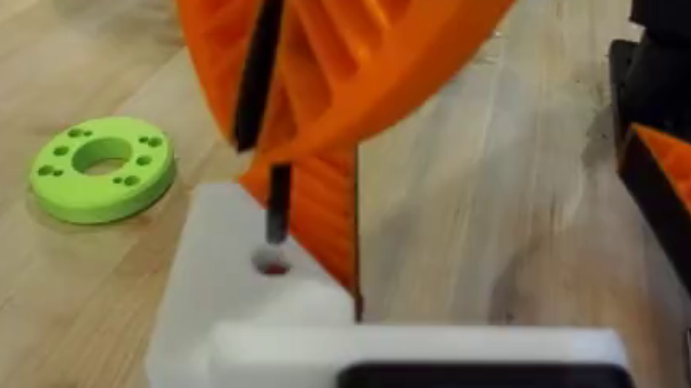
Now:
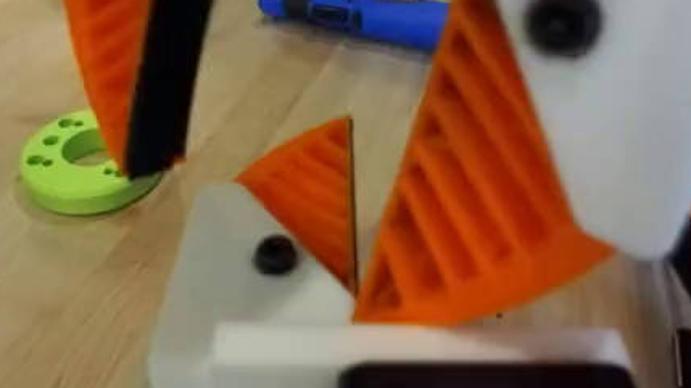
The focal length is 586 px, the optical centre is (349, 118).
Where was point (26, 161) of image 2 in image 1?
[37, 172]
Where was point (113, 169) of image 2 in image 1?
[123, 177]
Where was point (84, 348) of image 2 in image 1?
[97, 355]
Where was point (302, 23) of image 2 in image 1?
hidden
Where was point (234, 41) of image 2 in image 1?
hidden
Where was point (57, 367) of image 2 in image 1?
[70, 375]
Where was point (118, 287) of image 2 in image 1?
[129, 294]
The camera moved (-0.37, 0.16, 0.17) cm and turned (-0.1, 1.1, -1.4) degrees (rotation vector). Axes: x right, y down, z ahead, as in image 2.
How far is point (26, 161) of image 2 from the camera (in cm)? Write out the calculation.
Same point in image 1: (37, 172)
Lens distortion: small
Without the rotation = (37, 172) rotated by (0.1, -1.1, 1.4) degrees = (21, 164)
Parallax in x = 21 - 26 = -5 px, too small to triangulate
Depth by eye: about 37.0 cm
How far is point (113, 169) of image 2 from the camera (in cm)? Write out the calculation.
Same point in image 1: (123, 177)
Lens distortion: small
Without the rotation = (123, 177) rotated by (0.1, -1.1, 1.4) degrees = (109, 171)
Parallax in x = 109 - 113 = -4 px, too small to triangulate
Depth by eye: about 37.0 cm
